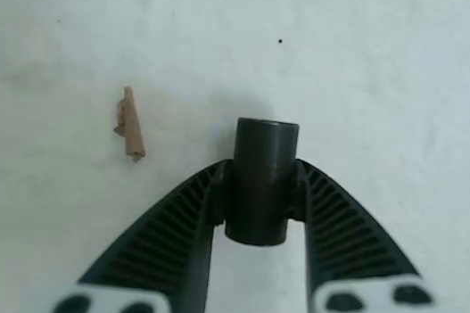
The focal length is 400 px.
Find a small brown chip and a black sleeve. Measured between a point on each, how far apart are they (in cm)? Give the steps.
Small brown chip: pixel (129, 125), depth ≈ 12.1 cm
Black sleeve: pixel (264, 169), depth ≈ 11.4 cm
Offset across the image ≈ 4.2 cm
Depth offset = 12.1 − 11.4 = 0.7 cm
Distance = √(offset across the image² + depth offset²) = √(4.2² + 0.7²) = 4.3 cm
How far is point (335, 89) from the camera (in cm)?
12.8
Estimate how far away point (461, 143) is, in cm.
13.5
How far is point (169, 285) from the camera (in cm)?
8.2
